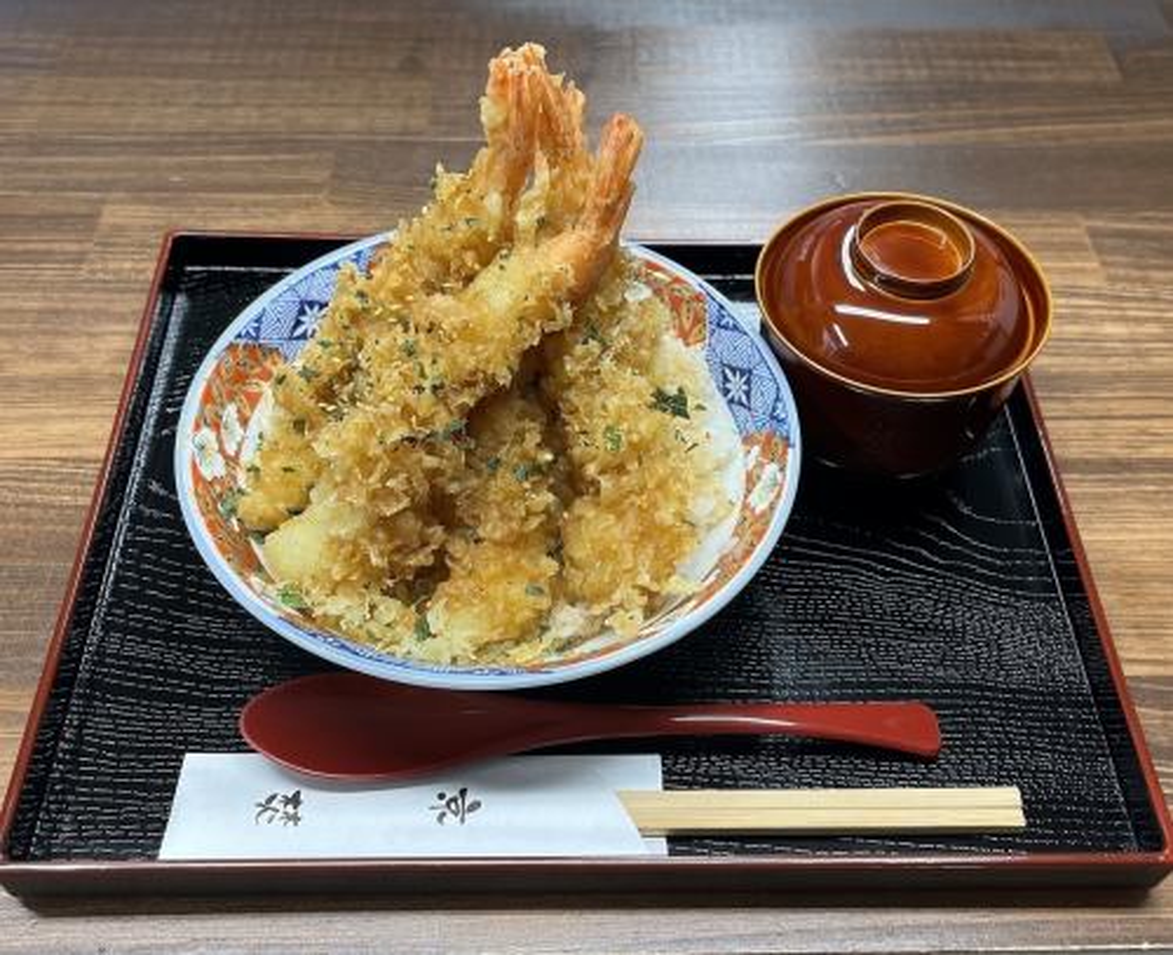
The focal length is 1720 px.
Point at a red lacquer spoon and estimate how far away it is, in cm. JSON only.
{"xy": [517, 726], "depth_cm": 51.6}
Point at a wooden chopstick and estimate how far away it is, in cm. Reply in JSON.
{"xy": [824, 810], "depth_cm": 50.6}
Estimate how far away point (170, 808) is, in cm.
50.8
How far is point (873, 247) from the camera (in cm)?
56.0
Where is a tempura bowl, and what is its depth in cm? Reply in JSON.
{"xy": [294, 329], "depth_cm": 58.9}
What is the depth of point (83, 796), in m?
0.51
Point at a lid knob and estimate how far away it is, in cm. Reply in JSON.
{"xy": [911, 249], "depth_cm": 56.1}
